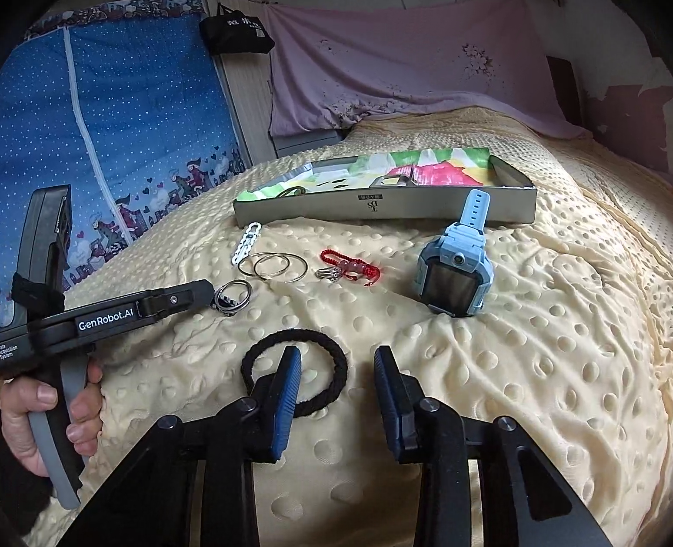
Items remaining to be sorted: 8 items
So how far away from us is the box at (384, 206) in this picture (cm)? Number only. 24.5
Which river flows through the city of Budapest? The Danube.
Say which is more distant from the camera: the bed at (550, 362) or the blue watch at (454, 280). blue watch
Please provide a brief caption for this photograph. Small accessories are laid out on a dimpled cream bedspread in front of a gripper.
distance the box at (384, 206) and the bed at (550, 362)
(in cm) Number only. 19.4
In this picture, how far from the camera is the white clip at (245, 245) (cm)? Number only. 24.6
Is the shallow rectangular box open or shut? The box is open at the top.
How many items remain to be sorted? There are 8 items remaining to be sorted.
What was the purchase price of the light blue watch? The photograph cannot reveal its price.
